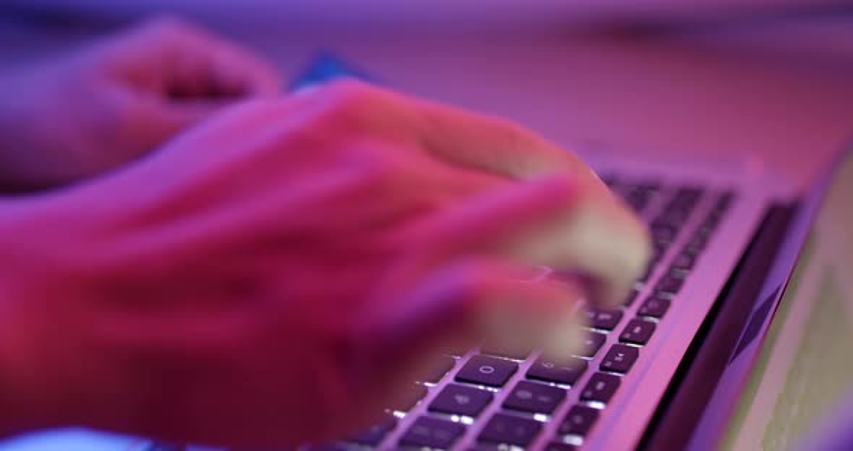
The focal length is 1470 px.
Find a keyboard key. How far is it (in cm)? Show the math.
Pixel: (461, 401)
Edge pixels: (430, 405), (493, 396)
Size in the image = sqrt((493 - 430)^2 + (405 - 396)^2) = 64 px
Actual size ≈ 1.5 cm
Depth = focal length * actual size / size in the image = 1470 * 1.5 / 64 = 34.5 cm
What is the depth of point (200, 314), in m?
0.28
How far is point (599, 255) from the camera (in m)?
0.30
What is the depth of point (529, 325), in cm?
27.3
